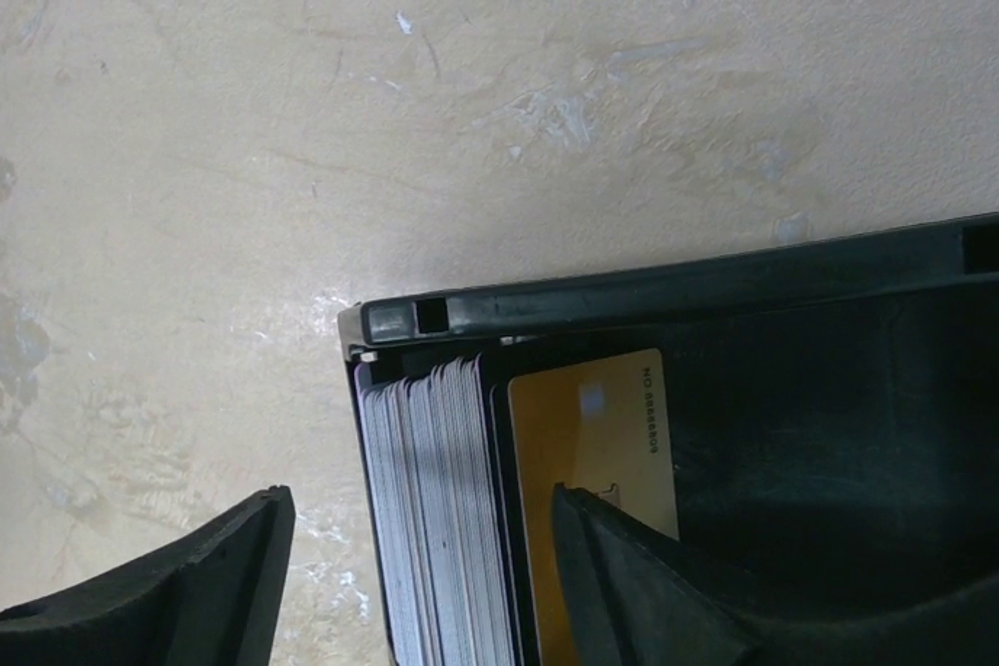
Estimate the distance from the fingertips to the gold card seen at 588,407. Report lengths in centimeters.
4.2 cm.
